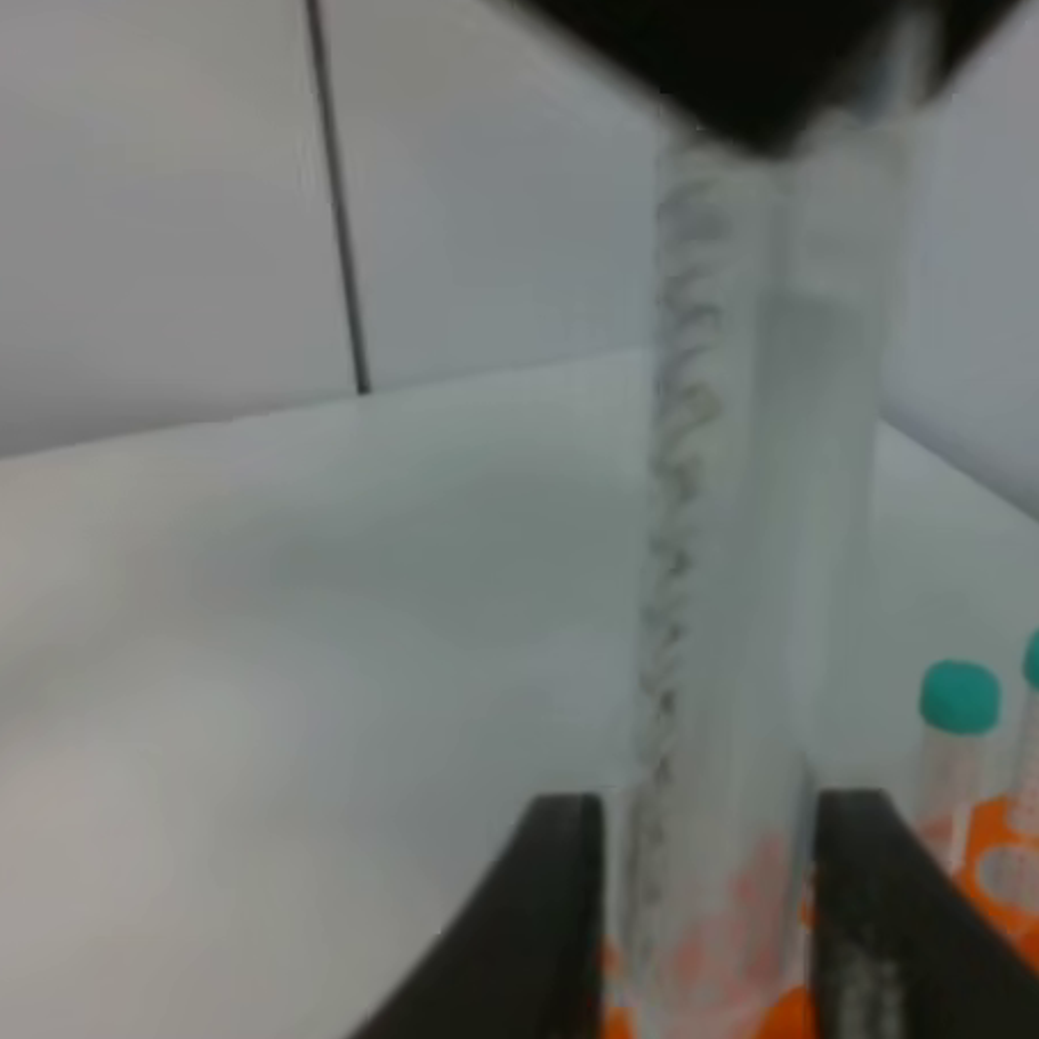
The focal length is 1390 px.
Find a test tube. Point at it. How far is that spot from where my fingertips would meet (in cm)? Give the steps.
Where the fingertips would meet: pixel (693, 880), depth ≈ 12.0 cm
Test tube: pixel (962, 693), depth ≈ 36.5 cm
Ahead = object depth − fingertip depth = 36.5 − 12.0 = 24.5 cm
Right of the fingertips ≈ 7.6 cm
Down from the fingertips ≈ 1.2 cm
Total distance = √(ahead² + right² + down²) = √(24.5² + 7.6² + 1.2²) = 25.7 cm
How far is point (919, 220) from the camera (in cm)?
77.6
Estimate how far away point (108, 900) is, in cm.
45.6
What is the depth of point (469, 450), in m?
0.738
